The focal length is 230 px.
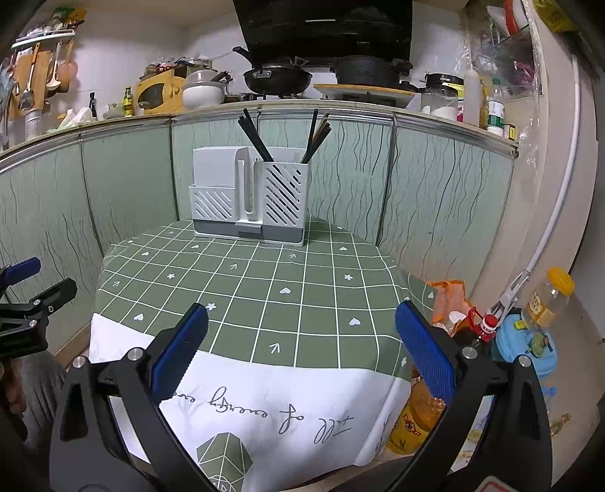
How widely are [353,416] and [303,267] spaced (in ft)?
0.825

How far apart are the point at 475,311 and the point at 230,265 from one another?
61.3cm

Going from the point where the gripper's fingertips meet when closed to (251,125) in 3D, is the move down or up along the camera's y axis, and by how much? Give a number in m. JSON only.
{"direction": "up", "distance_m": 0.225}

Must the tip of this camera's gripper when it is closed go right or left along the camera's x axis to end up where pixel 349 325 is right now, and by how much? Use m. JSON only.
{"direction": "right", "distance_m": 0.063}

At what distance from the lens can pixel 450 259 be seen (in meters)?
0.689

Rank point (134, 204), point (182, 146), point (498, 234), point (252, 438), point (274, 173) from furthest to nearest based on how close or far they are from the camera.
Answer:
point (182, 146) → point (134, 204) → point (498, 234) → point (274, 173) → point (252, 438)

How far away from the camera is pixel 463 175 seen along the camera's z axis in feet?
1.860

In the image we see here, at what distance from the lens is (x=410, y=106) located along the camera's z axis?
96.2 cm

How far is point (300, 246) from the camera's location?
0.461m

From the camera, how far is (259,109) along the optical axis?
0.701 metres

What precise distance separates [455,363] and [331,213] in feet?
2.413

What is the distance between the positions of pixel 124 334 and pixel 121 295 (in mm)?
89

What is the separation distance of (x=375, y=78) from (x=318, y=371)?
3.170ft

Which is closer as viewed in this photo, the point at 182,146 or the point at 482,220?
the point at 482,220

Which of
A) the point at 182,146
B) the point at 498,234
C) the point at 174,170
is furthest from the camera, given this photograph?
the point at 174,170

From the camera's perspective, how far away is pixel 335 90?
2.560ft

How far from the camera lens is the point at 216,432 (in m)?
0.142

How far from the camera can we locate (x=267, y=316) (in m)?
0.290

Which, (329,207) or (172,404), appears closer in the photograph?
(172,404)

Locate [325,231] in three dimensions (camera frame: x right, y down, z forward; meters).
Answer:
(0.059, -0.025, 0.531)

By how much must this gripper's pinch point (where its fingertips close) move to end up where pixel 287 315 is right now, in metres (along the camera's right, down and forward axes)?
(-0.017, 0.059, 0.165)

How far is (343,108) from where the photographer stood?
2.038ft

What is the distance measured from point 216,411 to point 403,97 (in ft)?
3.441

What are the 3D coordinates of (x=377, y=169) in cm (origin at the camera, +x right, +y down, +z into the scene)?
(24.1, -22.3, 66.8)

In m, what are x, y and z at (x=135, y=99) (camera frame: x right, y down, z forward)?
(-1.031, -0.890, 0.973)

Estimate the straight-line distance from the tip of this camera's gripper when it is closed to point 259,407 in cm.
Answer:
13.2

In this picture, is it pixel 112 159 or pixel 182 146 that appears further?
pixel 182 146
